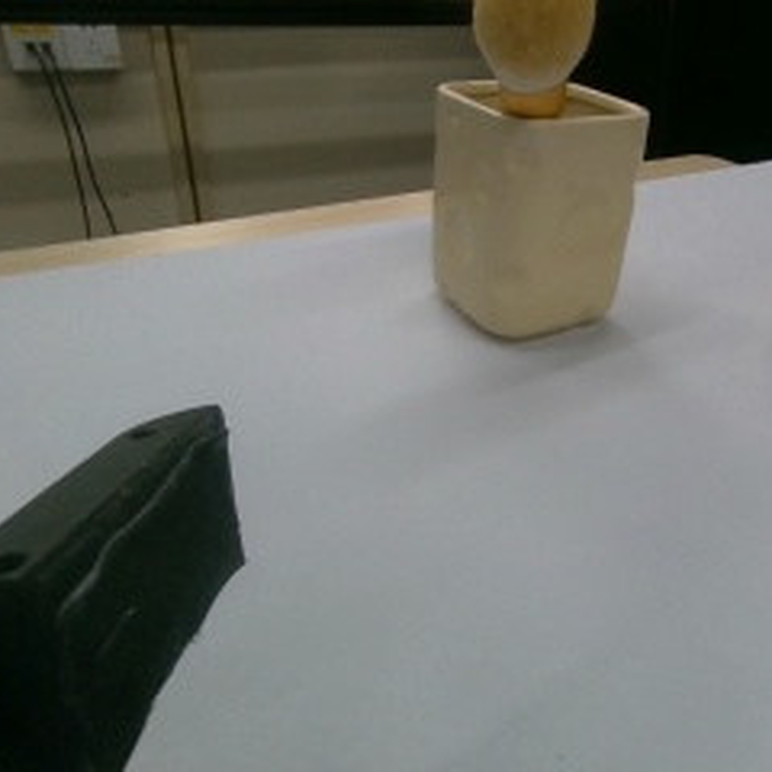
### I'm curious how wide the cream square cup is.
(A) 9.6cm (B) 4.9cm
A

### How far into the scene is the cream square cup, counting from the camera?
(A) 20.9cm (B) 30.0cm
B

